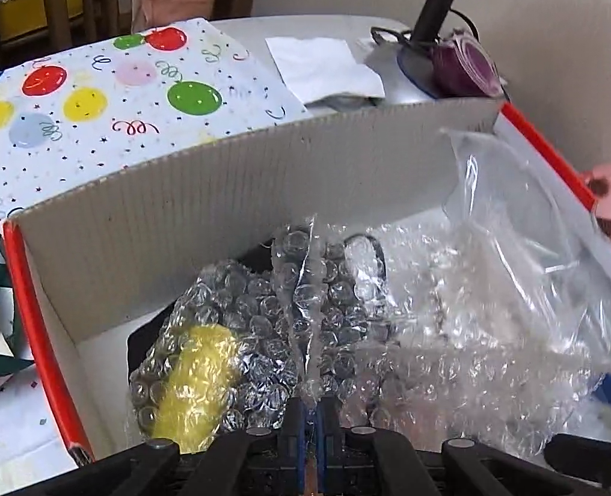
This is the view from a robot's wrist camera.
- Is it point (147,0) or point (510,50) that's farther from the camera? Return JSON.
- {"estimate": "point (147,0)"}
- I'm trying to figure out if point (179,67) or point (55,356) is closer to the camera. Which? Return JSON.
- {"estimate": "point (55,356)"}
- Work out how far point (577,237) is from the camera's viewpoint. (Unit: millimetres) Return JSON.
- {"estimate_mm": 227}
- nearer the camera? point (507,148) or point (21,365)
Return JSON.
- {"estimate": "point (21,365)"}
